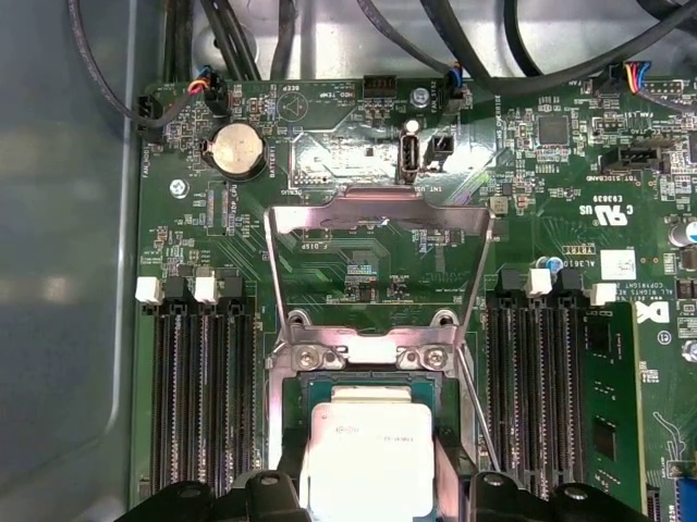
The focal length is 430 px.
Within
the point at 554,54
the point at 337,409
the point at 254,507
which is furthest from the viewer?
the point at 554,54

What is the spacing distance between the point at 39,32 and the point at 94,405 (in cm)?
11.5

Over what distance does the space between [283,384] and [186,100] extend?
10.9cm

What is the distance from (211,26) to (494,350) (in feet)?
0.58

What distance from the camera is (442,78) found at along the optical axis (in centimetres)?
17.0

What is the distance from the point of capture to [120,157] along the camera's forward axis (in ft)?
0.53

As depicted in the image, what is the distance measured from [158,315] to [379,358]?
8.2 cm

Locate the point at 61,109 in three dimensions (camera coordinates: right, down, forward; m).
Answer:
(-0.085, -0.047, 0.127)

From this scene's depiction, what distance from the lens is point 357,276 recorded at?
0.540ft

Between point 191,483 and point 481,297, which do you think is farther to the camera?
point 481,297

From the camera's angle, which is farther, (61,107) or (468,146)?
(468,146)

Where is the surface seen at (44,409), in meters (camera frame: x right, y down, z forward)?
(-0.085, 0.041, 0.120)

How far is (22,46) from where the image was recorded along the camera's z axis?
113 millimetres

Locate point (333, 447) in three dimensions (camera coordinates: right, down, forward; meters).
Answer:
(-0.004, 0.064, 0.151)

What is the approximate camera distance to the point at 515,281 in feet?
0.48

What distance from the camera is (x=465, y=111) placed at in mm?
169

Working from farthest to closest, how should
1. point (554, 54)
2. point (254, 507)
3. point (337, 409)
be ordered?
point (554, 54) → point (337, 409) → point (254, 507)

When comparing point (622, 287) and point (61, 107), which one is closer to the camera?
point (61, 107)

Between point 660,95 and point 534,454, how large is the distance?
0.15m

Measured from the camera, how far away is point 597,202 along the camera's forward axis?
0.17 meters

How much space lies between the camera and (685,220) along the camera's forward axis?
164 mm

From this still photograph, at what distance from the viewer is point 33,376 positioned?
0.381 ft

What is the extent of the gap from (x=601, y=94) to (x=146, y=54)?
18.5 centimetres
